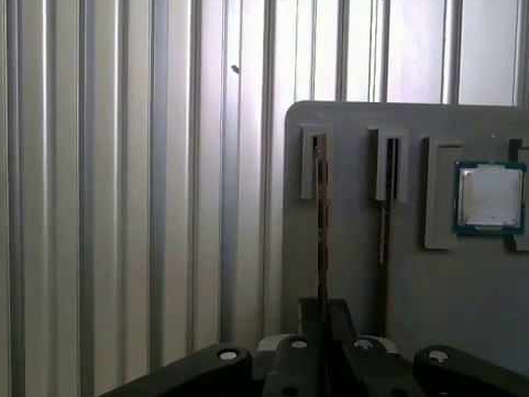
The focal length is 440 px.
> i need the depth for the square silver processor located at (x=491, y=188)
Close to 21.9 cm.
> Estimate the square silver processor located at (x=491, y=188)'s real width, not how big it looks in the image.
Maybe 3.2 cm.
